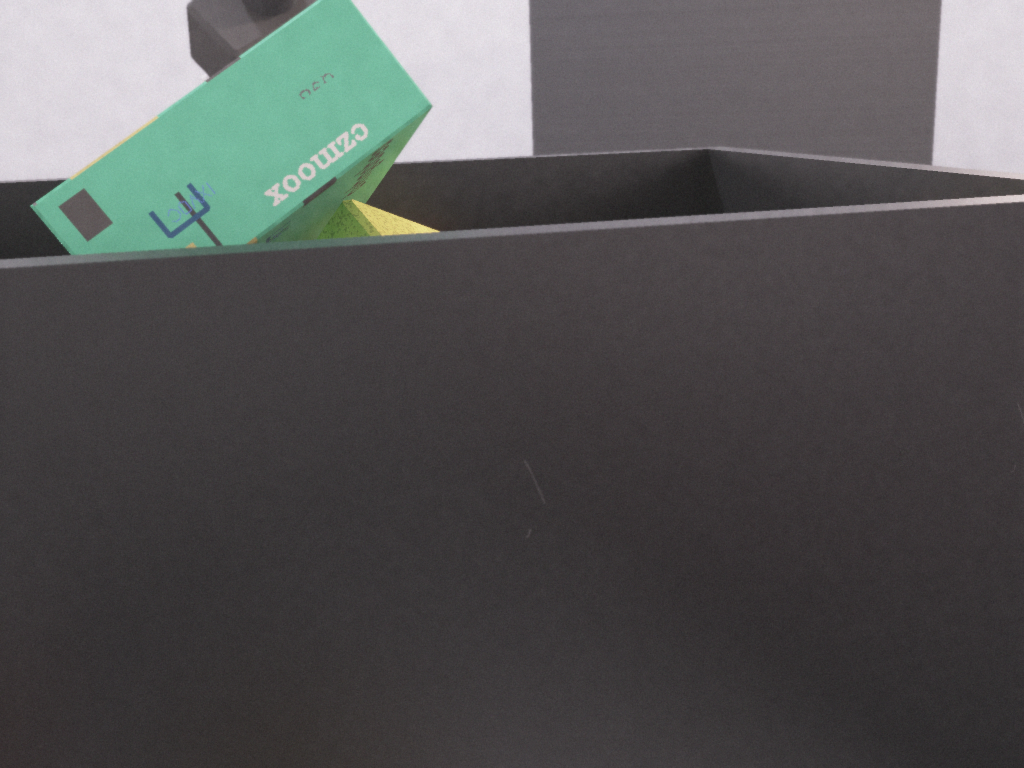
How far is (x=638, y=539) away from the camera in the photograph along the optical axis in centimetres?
25.4

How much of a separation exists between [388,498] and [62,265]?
7.7 cm

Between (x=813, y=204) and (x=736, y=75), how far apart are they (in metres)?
1.337

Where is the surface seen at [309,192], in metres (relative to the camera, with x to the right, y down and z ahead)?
(-0.049, -0.046, 0.279)

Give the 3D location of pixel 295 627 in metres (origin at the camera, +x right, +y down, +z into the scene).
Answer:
(-0.044, 0.050, 0.237)

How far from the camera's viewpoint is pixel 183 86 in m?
3.747

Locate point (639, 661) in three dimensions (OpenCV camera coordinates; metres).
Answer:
(0.029, 0.063, 0.261)

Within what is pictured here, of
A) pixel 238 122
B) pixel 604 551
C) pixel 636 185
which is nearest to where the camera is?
pixel 604 551

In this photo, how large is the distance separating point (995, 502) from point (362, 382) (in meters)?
0.156

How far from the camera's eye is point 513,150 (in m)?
3.615

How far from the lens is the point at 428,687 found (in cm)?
24.9

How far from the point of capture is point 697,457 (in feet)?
0.830

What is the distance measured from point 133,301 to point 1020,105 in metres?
3.564

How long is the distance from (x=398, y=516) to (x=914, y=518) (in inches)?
4.85

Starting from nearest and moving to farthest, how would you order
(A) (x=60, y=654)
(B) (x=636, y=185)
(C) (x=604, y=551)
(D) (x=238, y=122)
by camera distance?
(A) (x=60, y=654) → (C) (x=604, y=551) → (D) (x=238, y=122) → (B) (x=636, y=185)

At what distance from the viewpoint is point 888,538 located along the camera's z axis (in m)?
0.272

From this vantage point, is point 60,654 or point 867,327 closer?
point 60,654

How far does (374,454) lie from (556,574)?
49 millimetres

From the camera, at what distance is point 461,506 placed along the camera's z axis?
241 millimetres

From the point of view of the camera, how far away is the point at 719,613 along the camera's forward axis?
0.866ft

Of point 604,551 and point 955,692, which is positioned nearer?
point 604,551

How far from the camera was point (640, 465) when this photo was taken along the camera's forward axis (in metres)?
0.250

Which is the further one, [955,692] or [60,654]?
[955,692]
